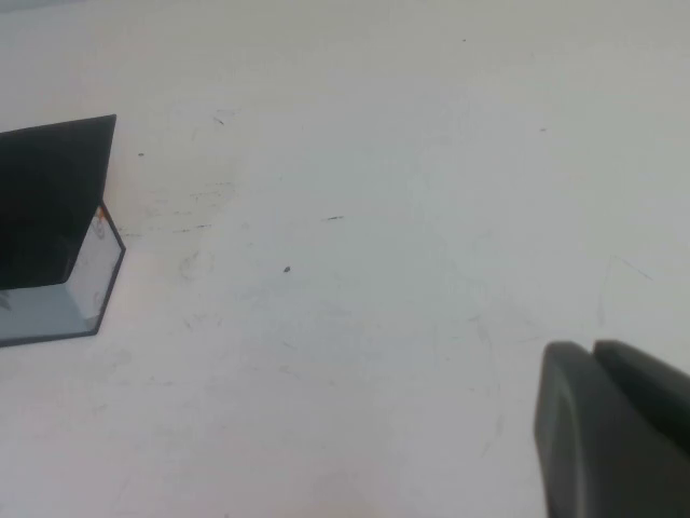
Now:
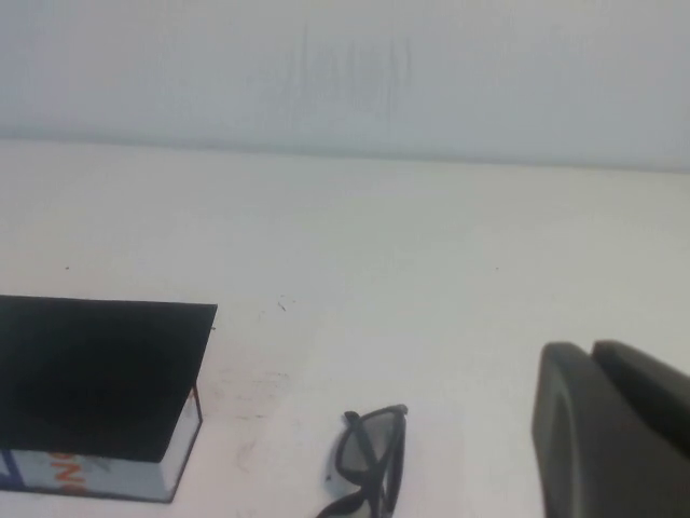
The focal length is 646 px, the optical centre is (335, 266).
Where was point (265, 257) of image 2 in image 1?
[193, 76]
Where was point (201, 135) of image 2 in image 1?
out of view
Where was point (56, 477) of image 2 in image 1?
out of view
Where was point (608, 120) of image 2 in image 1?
out of view
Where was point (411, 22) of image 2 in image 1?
out of view
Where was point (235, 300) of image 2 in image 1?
[162, 122]
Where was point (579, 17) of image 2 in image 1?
out of view
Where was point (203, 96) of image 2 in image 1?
out of view
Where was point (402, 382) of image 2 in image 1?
[366, 164]
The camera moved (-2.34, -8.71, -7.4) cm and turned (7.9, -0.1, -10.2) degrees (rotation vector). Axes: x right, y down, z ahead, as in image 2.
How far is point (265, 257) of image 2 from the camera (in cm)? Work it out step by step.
Same point in image 1: (193, 76)
Lens distortion: small
With the camera's turn undone = (193, 76) rotated by (-7.9, 0.1, 10.2) degrees = (226, 148)
Shift in y = 148 - 257 = -109 px
Pixels from centre = 148 - 266 = -118 px
Depth = (focal length * move down - pixels from centre * move ahead) / shift = (646 * (-8.71) - (-118) * (-7.4)) / (-109) = (-5626.66 - 873.2) / (-109) = -6499.86 / (-109) = 59.6 cm
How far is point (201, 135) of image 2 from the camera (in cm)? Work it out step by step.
Same point in image 1: out of view, so can't triangulate
Depth: about 77.7 cm
